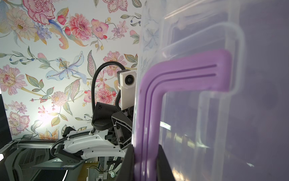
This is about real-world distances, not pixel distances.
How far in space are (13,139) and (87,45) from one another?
0.775 m

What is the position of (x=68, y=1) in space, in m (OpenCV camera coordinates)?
(-0.411, -0.446, 0.593)

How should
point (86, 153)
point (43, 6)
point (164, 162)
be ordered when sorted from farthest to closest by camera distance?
point (43, 6), point (86, 153), point (164, 162)

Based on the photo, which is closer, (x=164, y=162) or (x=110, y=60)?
(x=164, y=162)

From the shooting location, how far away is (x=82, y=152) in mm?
400

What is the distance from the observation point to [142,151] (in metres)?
0.071

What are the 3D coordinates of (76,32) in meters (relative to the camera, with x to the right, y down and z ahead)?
(-0.389, -0.315, 0.639)

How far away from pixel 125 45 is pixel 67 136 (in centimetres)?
53.2

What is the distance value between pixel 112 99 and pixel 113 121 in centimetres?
58.4

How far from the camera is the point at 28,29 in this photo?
60.2cm

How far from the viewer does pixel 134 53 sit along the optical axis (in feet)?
2.346

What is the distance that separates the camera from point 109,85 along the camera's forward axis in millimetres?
755

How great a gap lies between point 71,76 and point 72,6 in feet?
1.195

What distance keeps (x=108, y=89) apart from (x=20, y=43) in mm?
527

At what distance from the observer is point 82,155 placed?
403 millimetres

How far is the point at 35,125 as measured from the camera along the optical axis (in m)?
0.753

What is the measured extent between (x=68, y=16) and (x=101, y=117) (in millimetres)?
634

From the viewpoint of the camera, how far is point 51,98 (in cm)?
72.1

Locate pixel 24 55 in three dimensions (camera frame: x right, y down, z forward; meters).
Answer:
(-0.688, -0.188, 0.634)

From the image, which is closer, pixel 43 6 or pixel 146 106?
pixel 146 106

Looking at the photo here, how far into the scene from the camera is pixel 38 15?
59.2 centimetres

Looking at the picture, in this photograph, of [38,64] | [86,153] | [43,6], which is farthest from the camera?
[38,64]
